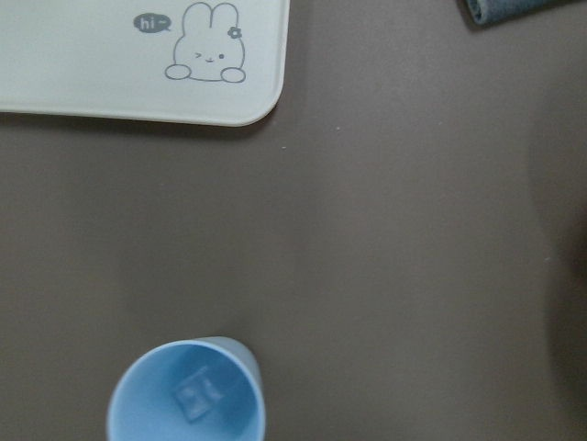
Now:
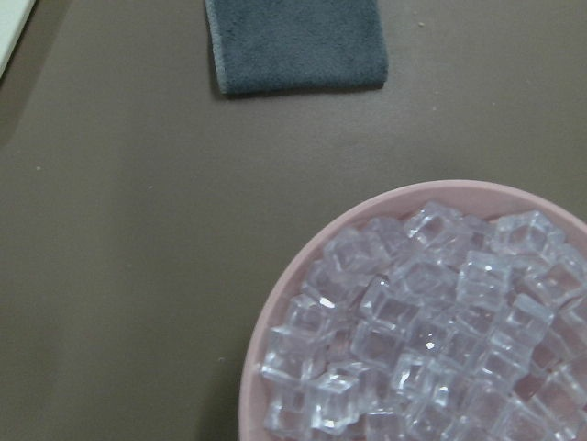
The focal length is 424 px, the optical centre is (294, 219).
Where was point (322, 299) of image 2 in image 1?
out of view
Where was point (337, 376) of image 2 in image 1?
out of view
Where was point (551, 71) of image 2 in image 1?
out of view
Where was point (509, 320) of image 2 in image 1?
out of view
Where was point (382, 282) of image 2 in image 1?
out of view
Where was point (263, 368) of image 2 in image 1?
out of view
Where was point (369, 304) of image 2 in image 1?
out of view
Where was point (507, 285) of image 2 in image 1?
out of view
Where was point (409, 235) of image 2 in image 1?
out of view
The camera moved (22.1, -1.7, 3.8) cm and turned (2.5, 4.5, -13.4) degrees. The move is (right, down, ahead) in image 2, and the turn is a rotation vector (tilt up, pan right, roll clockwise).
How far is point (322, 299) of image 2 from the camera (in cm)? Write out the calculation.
Same point in image 1: out of view, so can't triangulate
Estimated depth ≈ 22.0 cm
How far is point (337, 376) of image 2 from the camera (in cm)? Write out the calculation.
Same point in image 1: out of view, so can't triangulate
Estimated depth ≈ 21.8 cm
